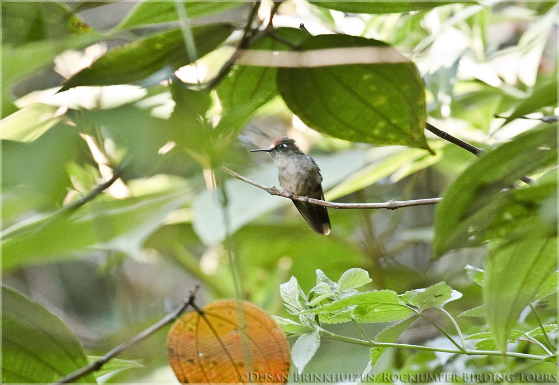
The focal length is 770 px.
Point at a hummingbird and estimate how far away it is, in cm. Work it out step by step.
Position in the image: (299, 181)
Opposite edges: (277, 138), (327, 234)
Apparent span = √((327 - 277)² + (234 - 138)²) = 108 px
Actual span ≈ 7.7 cm
Distance from the camera = focal length × actual span / apparent span = 770 × 7.7 / 108 = 54.9 cm
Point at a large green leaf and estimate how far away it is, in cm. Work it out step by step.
Position in the image: (149, 57)
Opposite edges: (62, 87), (231, 30)
Apparent span = √((231 - 62)² + (87 - 30)²) = 178 px
Actual span ≈ 10.2 cm
Distance from the camera = focal length × actual span / apparent span = 770 × 10.2 / 178 = 44.1 cm
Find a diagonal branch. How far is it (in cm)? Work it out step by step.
Position in the image: (334, 203)
Opposite edges: (221, 168), (436, 203)
Apparent span = √((436 - 221)² + (203 - 168)²) = 218 px
Actual span ≈ 11.8 cm
Distance from the camera = focal length × actual span / apparent span = 770 × 11.8 / 218 = 41.7 cm
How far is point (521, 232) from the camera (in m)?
0.380
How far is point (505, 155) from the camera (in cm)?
37.7
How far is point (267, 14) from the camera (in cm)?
47.5
